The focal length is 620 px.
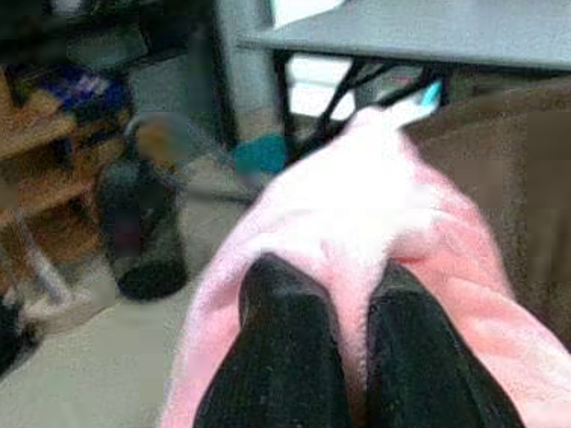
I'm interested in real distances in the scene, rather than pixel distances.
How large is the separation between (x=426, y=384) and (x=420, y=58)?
852mm

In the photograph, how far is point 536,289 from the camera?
0.599 m

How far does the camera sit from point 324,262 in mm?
90

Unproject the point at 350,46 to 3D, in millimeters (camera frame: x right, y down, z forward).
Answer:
(99, -255, 933)

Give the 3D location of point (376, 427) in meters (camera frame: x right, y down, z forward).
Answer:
(0.010, 0.024, 0.067)

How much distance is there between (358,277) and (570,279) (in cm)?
56.5

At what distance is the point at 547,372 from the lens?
112mm

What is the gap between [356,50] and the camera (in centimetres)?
92.5

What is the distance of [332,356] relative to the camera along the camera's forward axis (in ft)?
0.226

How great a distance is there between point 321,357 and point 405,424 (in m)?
0.011

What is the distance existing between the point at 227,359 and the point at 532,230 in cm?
58.4

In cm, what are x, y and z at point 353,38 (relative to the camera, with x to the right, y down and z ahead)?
(10.7, -27.5, 96.3)

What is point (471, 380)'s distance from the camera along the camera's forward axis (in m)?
0.067

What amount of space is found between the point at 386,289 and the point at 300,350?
0.017 meters

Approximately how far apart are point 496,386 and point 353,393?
1.7cm

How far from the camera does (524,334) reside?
124 millimetres

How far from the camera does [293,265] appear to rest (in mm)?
89

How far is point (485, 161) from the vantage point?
24.46 inches
